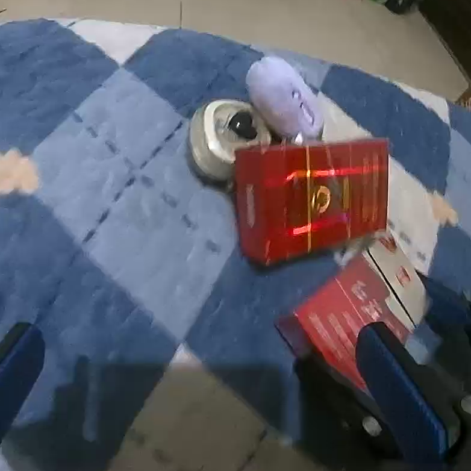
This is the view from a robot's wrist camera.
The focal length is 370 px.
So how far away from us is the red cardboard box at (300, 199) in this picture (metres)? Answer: approximately 0.165 m
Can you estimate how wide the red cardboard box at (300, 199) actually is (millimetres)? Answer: approximately 49 mm
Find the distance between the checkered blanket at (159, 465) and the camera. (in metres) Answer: approximately 0.142 m
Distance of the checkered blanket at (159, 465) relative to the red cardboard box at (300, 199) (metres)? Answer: approximately 0.138 m
